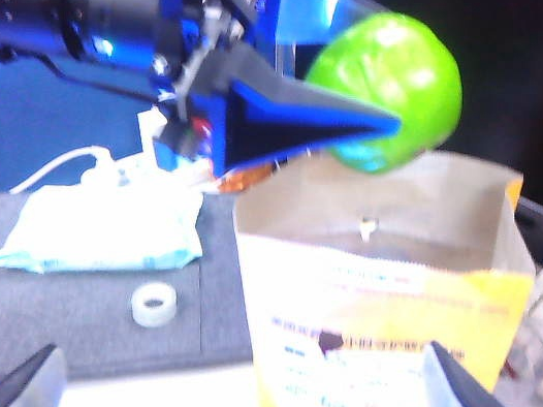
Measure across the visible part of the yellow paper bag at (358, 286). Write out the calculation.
Physical size ≈ 15.8 cm
Opposite edges: (243, 290), (534, 280)
Apparent size = √((534 − 243)² + (290 − 280)²) = 291 px
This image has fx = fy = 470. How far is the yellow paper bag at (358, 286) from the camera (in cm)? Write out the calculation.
Distance from the camera = focal length × physical size / apparent size = 470 × 15.8 / 291 = 25.5 cm
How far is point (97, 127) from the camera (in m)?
0.74
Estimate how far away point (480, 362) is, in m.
0.27
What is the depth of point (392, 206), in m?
0.33
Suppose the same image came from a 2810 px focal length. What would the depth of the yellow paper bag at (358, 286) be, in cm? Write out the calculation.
Distance from the camera = focal length × physical size / apparent size = 2810 × 15.8 / 291 = 152.6 cm
